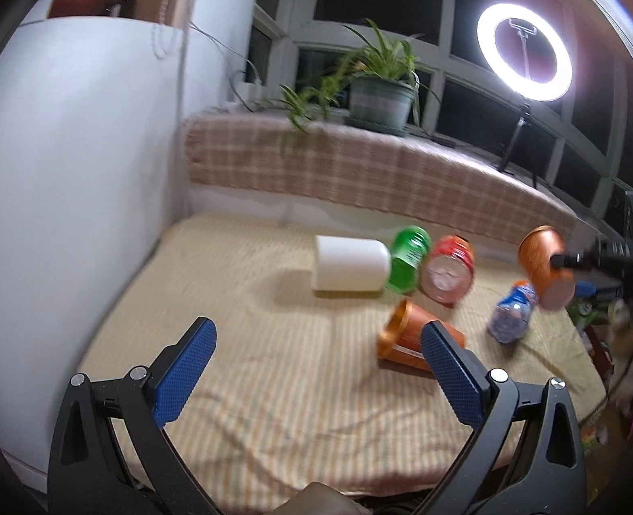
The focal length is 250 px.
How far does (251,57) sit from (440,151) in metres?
0.79

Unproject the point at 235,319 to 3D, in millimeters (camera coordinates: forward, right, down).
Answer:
(284, -98, 75)

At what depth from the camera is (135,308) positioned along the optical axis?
262mm

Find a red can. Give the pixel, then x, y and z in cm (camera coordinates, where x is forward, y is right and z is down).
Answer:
(448, 270), at (32.9, 19.5, 2.0)

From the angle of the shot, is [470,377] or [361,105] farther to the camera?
[361,105]

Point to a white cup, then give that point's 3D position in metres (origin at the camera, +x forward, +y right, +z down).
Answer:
[349, 264], at (0.313, 0.041, 0.009)

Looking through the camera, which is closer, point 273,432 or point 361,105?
point 273,432

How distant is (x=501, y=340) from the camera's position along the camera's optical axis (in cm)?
28.2

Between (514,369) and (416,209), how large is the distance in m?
0.33

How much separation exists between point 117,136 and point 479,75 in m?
1.37

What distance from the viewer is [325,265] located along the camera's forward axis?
308 millimetres

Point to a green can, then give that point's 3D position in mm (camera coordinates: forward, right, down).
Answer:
(408, 253), at (349, 136, -5)

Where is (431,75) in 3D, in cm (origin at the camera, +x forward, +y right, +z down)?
(83.0, 53.7, -84.0)

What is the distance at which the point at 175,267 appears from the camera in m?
0.34

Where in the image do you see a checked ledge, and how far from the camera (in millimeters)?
(355,173), 416 millimeters

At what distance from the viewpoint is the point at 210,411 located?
0.18 metres

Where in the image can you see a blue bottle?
[510,313]

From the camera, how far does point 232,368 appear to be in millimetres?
230

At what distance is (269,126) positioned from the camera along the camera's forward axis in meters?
0.39

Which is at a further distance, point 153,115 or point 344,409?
point 153,115

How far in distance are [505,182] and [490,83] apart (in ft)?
2.99

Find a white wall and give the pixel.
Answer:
[72,198]

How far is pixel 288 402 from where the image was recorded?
20.9cm
